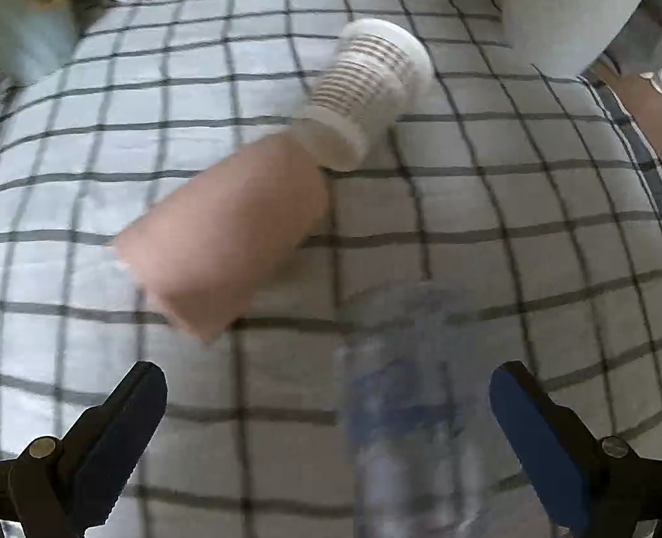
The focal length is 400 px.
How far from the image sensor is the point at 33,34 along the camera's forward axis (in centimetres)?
25.1

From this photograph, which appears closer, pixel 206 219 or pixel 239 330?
pixel 206 219

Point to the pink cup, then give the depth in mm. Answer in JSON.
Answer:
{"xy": [230, 235], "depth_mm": 177}

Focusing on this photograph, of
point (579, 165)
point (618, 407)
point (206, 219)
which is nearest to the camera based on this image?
point (206, 219)

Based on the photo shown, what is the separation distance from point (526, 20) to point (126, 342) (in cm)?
43.2

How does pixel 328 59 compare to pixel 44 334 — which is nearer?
pixel 44 334

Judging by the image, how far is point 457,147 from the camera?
0.275 metres

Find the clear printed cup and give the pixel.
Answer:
(407, 426)

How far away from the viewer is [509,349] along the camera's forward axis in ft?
0.717

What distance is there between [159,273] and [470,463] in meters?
0.183

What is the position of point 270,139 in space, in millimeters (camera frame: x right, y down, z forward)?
(-32, -69, 201)

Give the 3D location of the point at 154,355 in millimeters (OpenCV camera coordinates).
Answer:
(-102, 51, 209)

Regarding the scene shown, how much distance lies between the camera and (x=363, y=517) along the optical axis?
18.1 cm

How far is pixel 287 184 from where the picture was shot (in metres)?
0.195

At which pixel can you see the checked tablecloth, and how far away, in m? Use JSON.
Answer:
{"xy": [525, 228], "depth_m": 0.251}

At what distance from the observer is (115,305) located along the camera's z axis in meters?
0.218

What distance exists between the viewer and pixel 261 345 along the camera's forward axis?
0.706 feet

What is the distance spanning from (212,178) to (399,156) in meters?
0.141

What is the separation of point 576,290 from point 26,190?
42.5cm

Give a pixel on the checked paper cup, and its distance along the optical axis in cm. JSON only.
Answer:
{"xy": [370, 87], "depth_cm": 22.2}

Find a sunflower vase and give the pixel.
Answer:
[11,16]

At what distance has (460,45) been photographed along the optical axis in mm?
326
